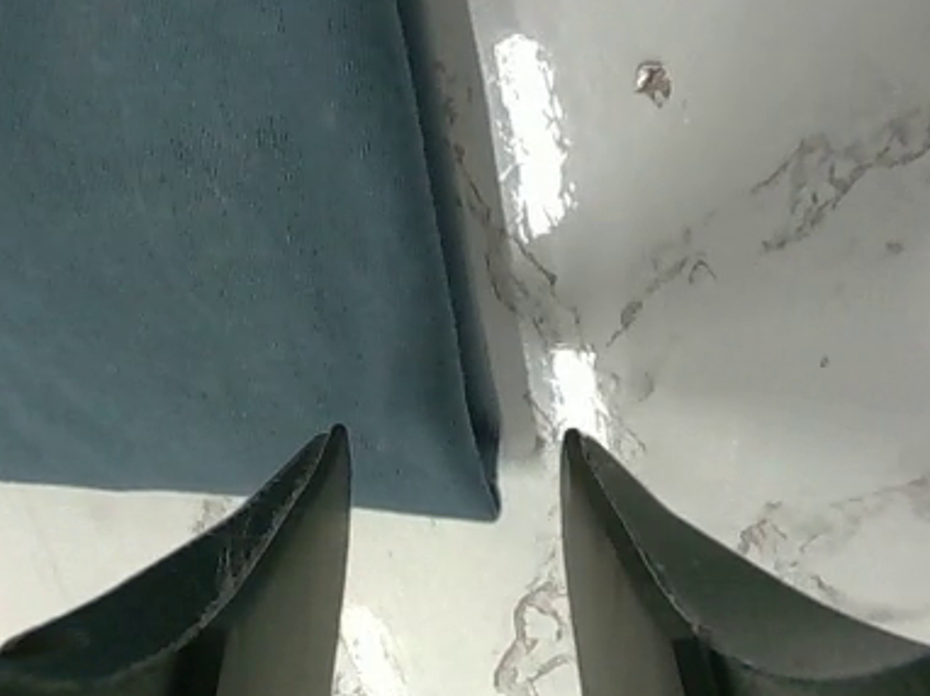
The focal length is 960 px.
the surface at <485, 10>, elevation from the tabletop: 0.0cm
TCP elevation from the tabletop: 2.7cm
